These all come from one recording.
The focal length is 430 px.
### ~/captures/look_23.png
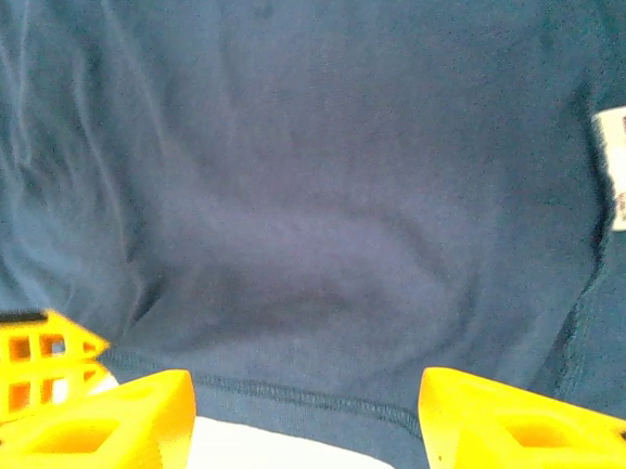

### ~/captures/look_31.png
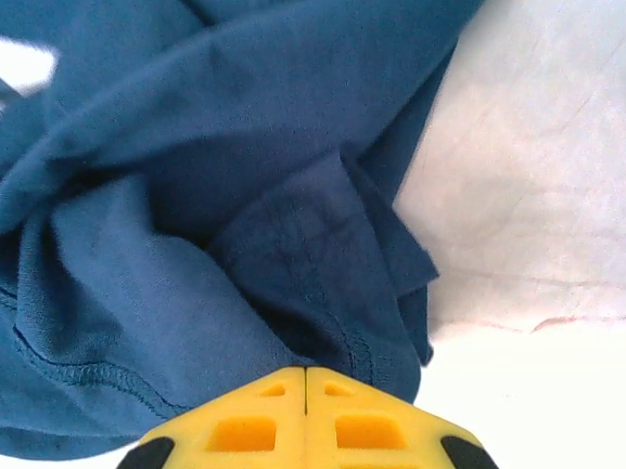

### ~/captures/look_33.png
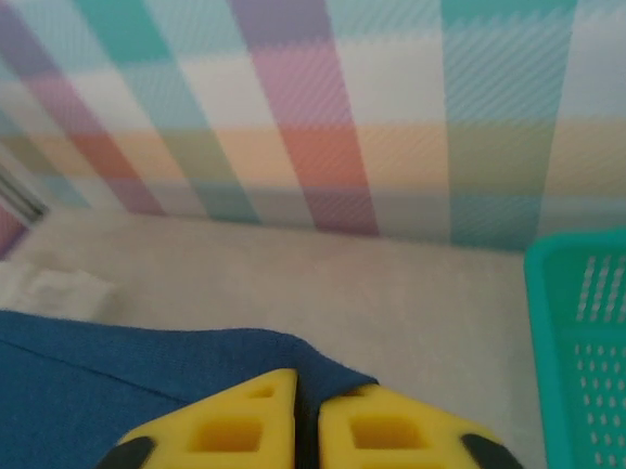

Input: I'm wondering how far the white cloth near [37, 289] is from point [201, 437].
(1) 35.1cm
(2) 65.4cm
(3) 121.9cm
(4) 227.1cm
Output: (2)
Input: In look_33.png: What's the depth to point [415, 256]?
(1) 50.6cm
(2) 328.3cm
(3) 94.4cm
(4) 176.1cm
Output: (1)
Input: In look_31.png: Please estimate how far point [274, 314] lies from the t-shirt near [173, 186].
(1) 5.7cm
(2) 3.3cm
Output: (1)
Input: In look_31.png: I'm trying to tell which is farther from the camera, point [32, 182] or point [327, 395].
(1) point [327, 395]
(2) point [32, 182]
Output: (2)
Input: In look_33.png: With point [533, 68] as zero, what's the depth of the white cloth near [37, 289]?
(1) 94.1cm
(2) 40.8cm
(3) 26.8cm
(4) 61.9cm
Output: (3)
